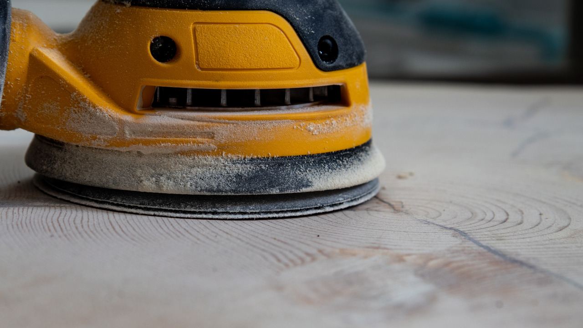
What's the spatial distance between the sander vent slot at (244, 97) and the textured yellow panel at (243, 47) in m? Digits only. 0.023
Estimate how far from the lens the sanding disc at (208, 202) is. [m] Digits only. 0.290
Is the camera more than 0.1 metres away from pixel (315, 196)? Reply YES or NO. YES.
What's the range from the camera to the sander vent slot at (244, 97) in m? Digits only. 0.299
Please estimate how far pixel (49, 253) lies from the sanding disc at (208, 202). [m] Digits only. 0.060
